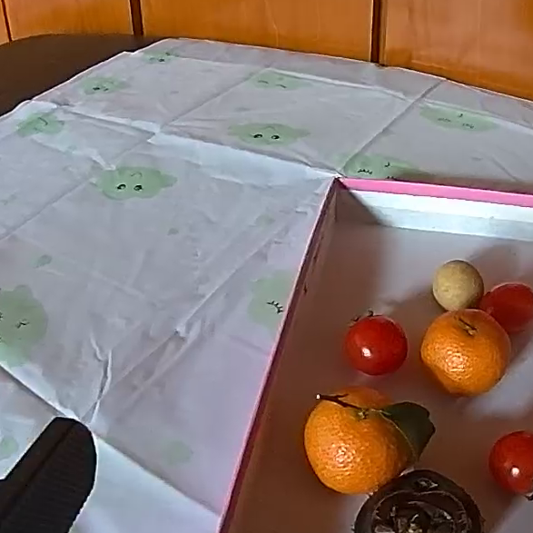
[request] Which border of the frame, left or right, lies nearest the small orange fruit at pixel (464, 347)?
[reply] Right.
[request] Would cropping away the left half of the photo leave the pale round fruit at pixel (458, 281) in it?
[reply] Yes.
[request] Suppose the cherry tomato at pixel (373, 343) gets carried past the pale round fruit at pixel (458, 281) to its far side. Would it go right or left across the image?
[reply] Right.
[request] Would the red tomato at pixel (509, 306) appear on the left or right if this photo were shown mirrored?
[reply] Left.
